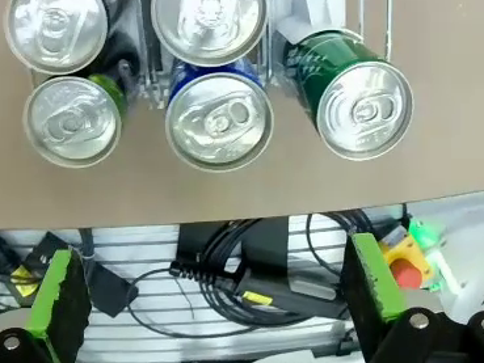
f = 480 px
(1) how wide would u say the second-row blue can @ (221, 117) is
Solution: 5.1 centimetres
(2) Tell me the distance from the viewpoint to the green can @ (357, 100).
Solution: 22.0 centimetres
